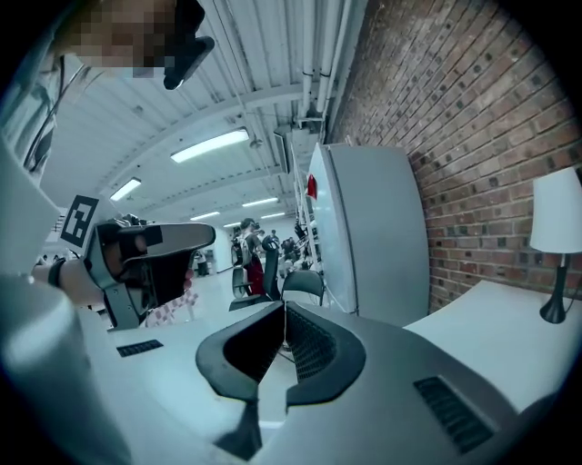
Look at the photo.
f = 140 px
pixel (285,186) camera range: 3.59 m
viewer distance to pixel (232,125): 1.78 m
camera-to-pixel (281,222) distance: 3.88 m
